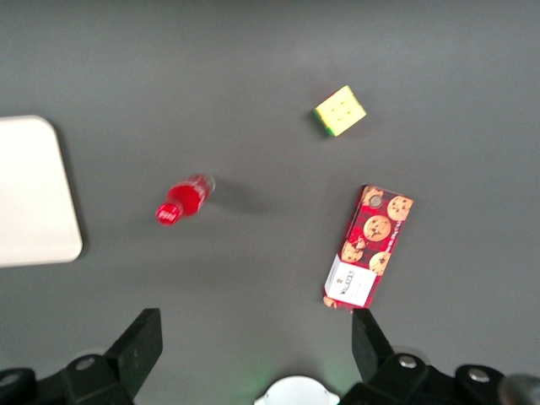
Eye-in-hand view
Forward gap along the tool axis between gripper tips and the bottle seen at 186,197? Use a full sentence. In the pointing direction, the distance still to close between the jaws and the bottle seen at 186,197 is 316 mm.
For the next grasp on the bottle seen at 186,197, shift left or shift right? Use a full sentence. The lateral correction needed for the bottle seen at 186,197 is to the left.
